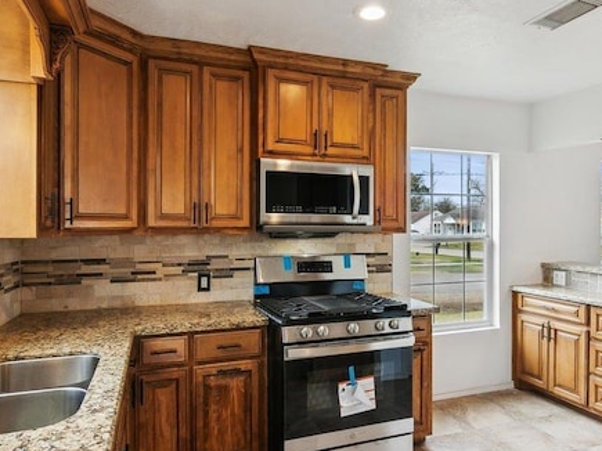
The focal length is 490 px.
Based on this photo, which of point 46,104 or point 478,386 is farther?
point 478,386

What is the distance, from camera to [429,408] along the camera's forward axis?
302cm

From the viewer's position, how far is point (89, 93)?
8.29ft

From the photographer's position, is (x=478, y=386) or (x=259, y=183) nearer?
(x=259, y=183)

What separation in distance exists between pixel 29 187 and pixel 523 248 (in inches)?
144

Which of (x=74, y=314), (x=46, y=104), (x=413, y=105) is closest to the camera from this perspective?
(x=46, y=104)

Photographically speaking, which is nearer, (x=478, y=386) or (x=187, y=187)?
(x=187, y=187)

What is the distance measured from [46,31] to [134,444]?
1913 millimetres

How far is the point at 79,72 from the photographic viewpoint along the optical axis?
2.49 meters

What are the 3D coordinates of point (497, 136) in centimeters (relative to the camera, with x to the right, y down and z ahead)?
(166, -75, 400)

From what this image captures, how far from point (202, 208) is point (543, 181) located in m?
3.01

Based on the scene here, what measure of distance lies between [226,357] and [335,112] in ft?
5.31

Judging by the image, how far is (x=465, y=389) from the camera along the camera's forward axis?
391cm

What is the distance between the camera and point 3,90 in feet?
6.83

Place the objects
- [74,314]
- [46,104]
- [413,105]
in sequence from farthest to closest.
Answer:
[413,105] → [74,314] → [46,104]

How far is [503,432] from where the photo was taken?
3.21m

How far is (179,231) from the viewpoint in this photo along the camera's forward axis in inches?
112

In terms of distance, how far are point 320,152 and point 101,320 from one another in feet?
5.14

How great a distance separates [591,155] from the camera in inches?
170

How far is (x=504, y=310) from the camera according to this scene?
4.02 m

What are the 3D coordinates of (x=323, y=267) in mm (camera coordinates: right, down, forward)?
(155, 286, 3287)

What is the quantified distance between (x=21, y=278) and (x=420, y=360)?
2.36 m

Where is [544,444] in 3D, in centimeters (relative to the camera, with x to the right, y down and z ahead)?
(157, 141, 301)
